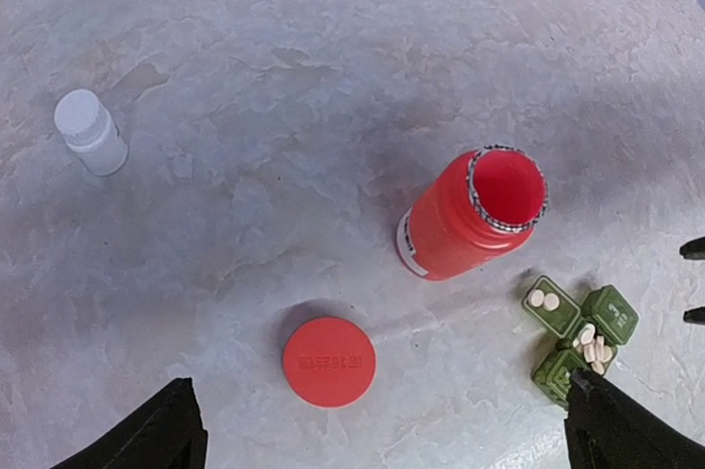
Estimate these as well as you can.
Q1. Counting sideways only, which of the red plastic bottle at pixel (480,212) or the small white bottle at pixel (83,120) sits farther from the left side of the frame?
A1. the red plastic bottle

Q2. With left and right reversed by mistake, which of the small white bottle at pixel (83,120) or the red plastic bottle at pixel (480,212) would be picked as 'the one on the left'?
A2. the red plastic bottle

